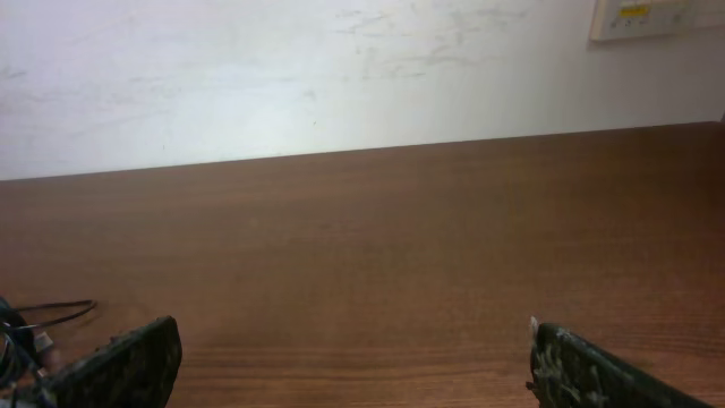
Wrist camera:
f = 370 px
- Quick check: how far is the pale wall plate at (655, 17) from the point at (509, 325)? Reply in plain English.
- I'd say 20.5 inches.
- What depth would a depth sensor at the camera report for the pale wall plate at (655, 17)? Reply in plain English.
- It's roughly 20.3 inches from the lens.
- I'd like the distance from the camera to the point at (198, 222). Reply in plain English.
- It's 18.3 inches away.
